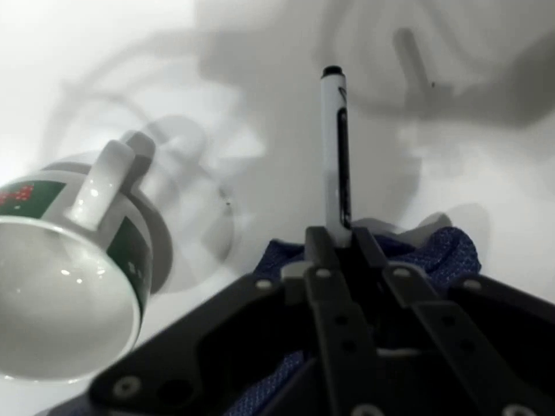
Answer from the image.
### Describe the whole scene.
A black robot gripper reaches in from the bottom over a white surface, with a white marker with a black end at its fingertips. Dark blue fabric lies beneath the gripper, and a white mug with green and red decoration is on the left. Several soft shadows fall across the surface.

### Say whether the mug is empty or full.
It looks empty.

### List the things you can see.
A mug, a marker, a dark blue cloth and a black gripper are in view on a white surface.

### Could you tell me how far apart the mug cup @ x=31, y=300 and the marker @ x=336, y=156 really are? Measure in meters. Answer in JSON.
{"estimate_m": 0.232}

